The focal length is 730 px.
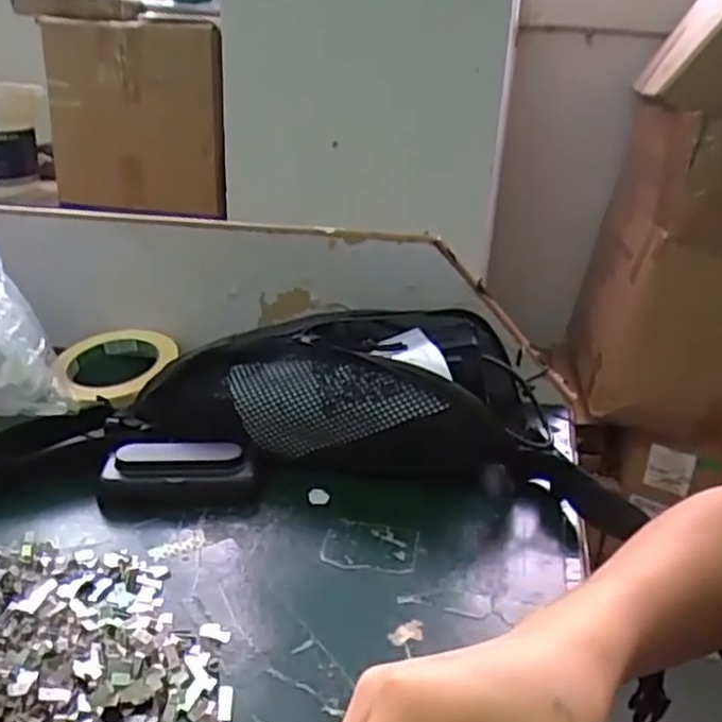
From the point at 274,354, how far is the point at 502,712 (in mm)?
341

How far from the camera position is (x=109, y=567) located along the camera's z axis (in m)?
0.407

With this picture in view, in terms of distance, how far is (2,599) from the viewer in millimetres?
374

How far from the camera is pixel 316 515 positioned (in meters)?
0.470

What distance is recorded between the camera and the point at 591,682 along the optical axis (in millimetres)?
244

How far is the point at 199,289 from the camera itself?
0.637 meters

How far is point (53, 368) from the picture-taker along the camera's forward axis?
579 millimetres

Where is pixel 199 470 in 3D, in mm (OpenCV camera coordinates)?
(-105, 71, 470)

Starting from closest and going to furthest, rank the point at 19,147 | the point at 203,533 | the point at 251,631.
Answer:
1. the point at 251,631
2. the point at 203,533
3. the point at 19,147

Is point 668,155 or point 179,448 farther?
point 668,155

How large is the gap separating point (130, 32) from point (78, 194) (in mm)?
396

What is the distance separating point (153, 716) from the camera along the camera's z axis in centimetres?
32.0

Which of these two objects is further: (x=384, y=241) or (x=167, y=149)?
(x=167, y=149)

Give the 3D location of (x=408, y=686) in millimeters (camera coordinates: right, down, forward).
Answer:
(14, 97, 216)

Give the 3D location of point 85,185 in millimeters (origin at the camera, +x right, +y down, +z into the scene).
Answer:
(-603, -384, 1577)

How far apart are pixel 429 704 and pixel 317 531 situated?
0.244m

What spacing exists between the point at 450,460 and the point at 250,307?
24.1cm

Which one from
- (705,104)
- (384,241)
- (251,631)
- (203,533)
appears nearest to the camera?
(251,631)

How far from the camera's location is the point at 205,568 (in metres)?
0.416

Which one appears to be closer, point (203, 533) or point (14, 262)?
point (203, 533)

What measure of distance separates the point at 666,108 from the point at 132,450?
49.09 inches

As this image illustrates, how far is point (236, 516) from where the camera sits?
0.461 metres

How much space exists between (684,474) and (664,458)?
0.060 meters
